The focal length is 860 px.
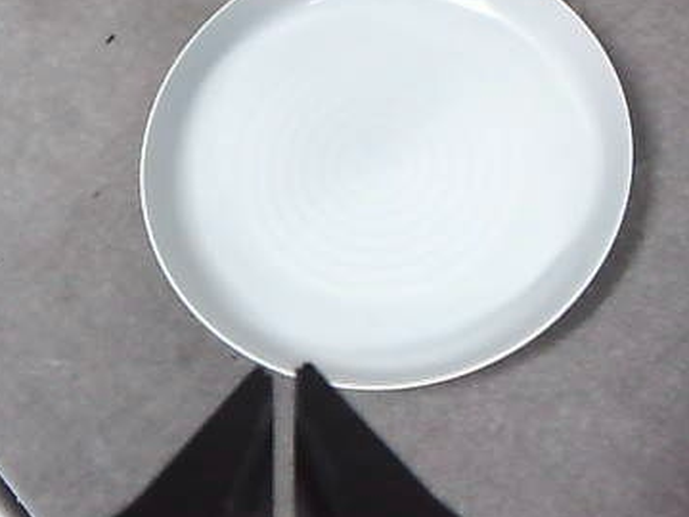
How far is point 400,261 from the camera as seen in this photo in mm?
327

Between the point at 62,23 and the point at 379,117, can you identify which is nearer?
the point at 379,117

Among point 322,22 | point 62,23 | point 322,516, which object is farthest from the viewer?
point 62,23

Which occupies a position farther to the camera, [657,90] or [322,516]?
[657,90]

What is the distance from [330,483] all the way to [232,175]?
0.27m

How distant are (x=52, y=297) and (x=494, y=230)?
178mm

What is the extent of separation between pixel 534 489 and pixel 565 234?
8.9cm

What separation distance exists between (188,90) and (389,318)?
0.13 m

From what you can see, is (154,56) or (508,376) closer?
(508,376)

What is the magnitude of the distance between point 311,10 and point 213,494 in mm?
306

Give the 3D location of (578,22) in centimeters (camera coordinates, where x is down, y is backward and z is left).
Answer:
(-9.1, -33.2, -8.9)

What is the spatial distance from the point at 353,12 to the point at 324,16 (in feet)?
0.04

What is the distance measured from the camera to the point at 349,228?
334 millimetres

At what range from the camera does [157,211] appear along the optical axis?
33.5 centimetres

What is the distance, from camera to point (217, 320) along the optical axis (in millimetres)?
319

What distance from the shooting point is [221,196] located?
0.34 metres

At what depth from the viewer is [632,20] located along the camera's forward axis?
0.35 meters

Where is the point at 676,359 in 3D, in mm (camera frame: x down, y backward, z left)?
(33, -307, -112)

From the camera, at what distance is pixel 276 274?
332 millimetres

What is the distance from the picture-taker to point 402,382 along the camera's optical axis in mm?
302

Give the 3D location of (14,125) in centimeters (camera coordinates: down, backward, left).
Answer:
(-5.9, -37.5, 14.8)

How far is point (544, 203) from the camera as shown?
326mm

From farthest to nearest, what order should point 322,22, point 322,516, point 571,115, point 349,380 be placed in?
point 322,22 > point 571,115 > point 349,380 > point 322,516
